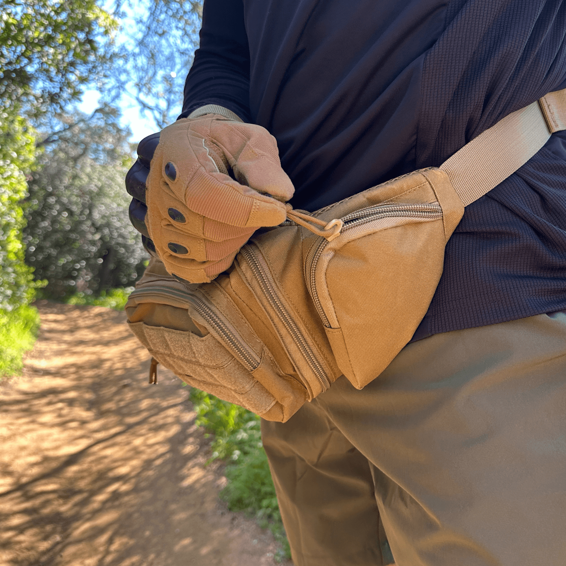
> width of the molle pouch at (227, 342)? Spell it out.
Sixteen centimetres
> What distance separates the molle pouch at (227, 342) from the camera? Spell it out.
Forty-seven centimetres
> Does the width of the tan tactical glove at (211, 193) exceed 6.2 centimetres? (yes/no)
Yes
